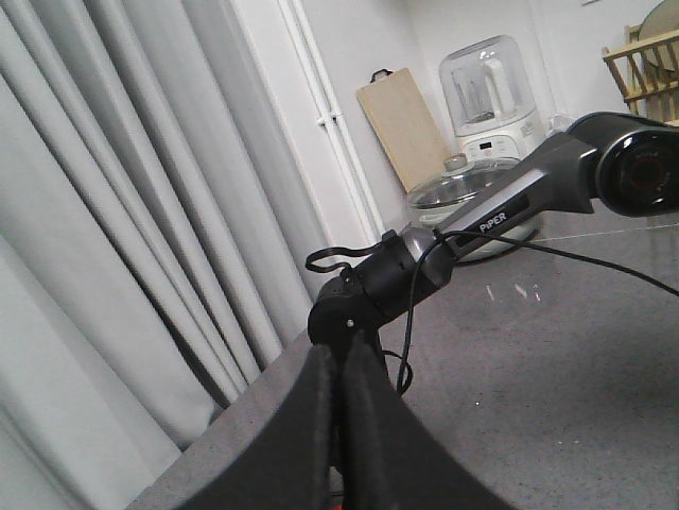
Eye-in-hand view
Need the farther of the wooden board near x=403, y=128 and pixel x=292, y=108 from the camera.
I think the wooden board near x=403, y=128.
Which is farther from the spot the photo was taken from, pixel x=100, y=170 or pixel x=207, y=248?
Pixel x=207, y=248 is farther.
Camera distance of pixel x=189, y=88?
About 0.909 m from the camera.
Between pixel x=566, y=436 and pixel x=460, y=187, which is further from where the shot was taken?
Pixel x=460, y=187 sits farther back.
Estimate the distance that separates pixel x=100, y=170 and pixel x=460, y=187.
Just about 0.648 m.
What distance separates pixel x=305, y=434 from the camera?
The camera is 0.074 m from pixel x=305, y=434.
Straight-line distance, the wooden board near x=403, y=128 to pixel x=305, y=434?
roughly 1.348 m
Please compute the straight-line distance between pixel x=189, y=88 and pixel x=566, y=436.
That's roughly 0.769 m.
